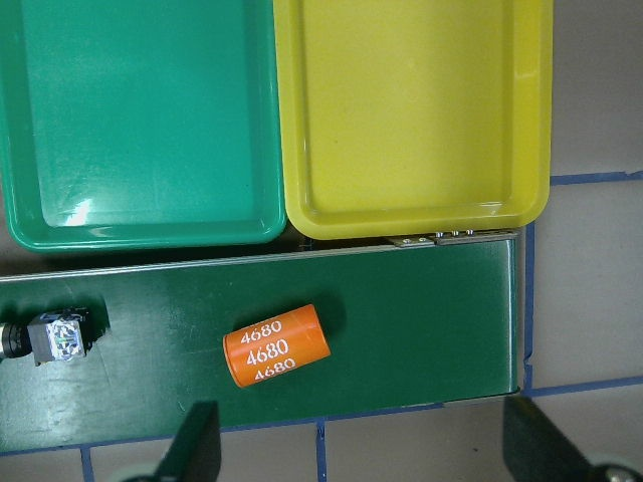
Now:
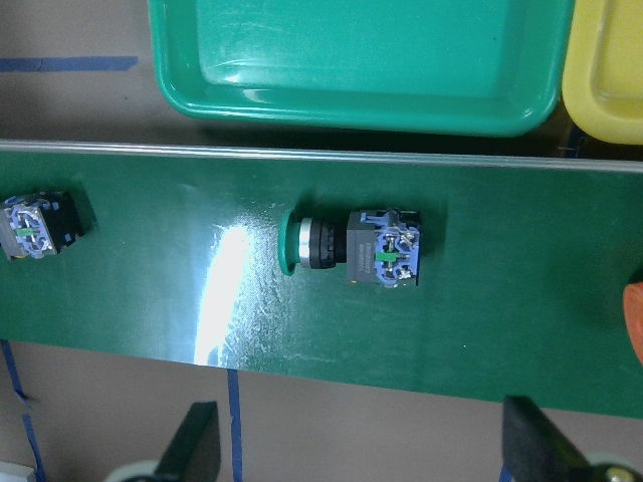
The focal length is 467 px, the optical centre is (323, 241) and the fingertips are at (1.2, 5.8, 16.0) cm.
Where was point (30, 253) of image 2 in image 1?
out of view
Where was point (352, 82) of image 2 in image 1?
[159, 218]
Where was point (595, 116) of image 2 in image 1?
[307, 226]
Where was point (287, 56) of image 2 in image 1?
[111, 204]
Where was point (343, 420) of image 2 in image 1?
out of view
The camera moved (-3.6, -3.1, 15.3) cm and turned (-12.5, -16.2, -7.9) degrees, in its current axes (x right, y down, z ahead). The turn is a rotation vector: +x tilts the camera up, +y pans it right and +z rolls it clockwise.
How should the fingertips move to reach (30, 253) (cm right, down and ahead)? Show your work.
Match in image 1: out of view, so can't triangulate
Estimated depth ≈ 29.4 cm
Right of the camera = (x − centre x) × depth ÷ focal length = (30 − 323) × 29.4 ÷ 467 = -18.4 cm
Down from the camera = (y − centre y) × depth ÷ focal length = (253 − 241) × 29.4 ÷ 467 = 0.8 cm
Offset = (right, down, depth) − fingertips = (-18.4, 0.8, 29.4) − (1.2, 5.8, 16.0) = (-19.6, -5.0, 13.4) cm
Between the fingers? no
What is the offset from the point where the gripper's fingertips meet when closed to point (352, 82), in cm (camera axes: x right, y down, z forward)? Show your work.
Match in image 1: (159, 218)
Lens distortion: small
Without the rotation = (159, 218) rotated by (12.5, 16.2, 7.9) degrees = (305, 104)
Parallax in x = 305 − 352 = -47 px
Pixels from centre = 305 − 323 = -18 px
Depth = (focal length × move right − pixels from centre × move ahead) ÷ parallax = (467 × (-3.6) − (-18) × 15.3) ÷ (-47) = (-1681.2 − (-275.4)) ÷ (-47) = -1405.8 ÷ (-47) = 29.9 cm
Right of the camera = (x − centre x) × depth ÷ focal length = (352 − 323) × 29.9 ÷ 467 = 1.9 cm
Down from the camera = (y − centre y) × depth ÷ focal length = (82 − 241) × 29.9 ÷ 467 = -10.2 cm
Offset = (right, down, depth) − fingertips = (1.9, -10.2, 29.9) − (1.2, 5.8, 16.0) = (0.7, -16.0, 13.9) cm
Between the fingers? no
